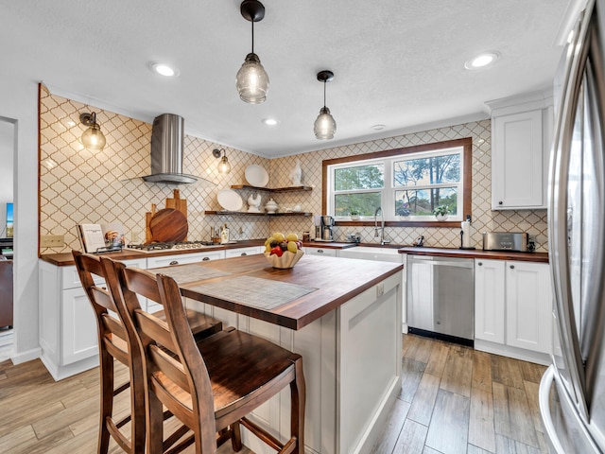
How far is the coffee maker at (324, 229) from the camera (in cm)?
403.5
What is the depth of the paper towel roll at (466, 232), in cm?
298.2
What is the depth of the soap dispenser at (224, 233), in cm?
367.6
